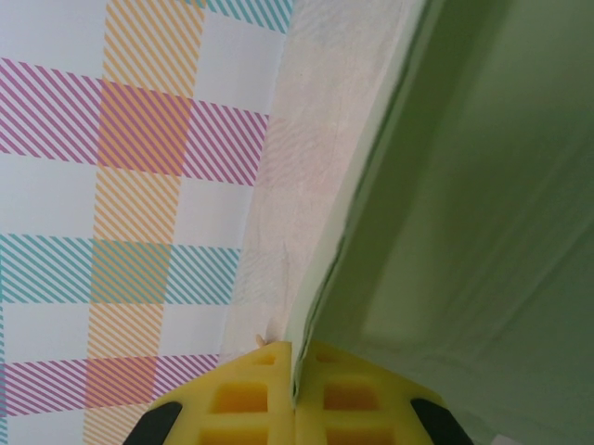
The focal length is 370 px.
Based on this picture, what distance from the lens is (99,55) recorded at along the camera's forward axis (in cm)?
34.8

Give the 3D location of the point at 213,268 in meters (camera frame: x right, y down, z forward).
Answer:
(-0.102, 0.059, 0.478)

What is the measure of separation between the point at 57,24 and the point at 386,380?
40.8 cm

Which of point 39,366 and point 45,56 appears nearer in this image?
point 45,56

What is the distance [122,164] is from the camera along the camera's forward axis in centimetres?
39.4

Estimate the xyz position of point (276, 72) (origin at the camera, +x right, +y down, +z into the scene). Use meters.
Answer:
(-0.017, -0.168, 0.405)

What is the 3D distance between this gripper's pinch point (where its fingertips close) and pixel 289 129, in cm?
27.2

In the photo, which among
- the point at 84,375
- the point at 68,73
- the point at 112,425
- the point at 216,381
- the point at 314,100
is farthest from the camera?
the point at 112,425

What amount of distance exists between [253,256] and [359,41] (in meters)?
0.238

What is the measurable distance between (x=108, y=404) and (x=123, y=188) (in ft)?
1.063

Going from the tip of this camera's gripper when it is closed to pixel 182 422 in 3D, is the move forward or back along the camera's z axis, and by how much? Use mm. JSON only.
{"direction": "back", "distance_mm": 36}

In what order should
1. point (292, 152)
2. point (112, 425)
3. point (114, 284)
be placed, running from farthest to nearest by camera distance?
point (112, 425), point (114, 284), point (292, 152)

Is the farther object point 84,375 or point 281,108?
point 84,375

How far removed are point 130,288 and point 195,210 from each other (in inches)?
5.12

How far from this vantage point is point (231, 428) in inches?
2.26

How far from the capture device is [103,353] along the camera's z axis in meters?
0.478

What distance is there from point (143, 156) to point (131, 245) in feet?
0.358

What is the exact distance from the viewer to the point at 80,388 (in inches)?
19.22

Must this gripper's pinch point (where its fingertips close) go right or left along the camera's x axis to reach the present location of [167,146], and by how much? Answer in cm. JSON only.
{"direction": "left", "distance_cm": 13.8}

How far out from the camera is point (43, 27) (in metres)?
0.327

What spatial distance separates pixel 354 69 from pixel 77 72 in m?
0.274

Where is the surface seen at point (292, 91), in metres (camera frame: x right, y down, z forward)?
(0.001, -0.123, 0.337)

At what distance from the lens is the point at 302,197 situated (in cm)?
29.7

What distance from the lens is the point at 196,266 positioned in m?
0.470

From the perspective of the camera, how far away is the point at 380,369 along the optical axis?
74 mm

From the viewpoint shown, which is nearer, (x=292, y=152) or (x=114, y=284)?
(x=292, y=152)

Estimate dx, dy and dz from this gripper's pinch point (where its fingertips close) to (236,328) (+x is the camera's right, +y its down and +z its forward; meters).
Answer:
(-0.067, 0.091, 0.343)
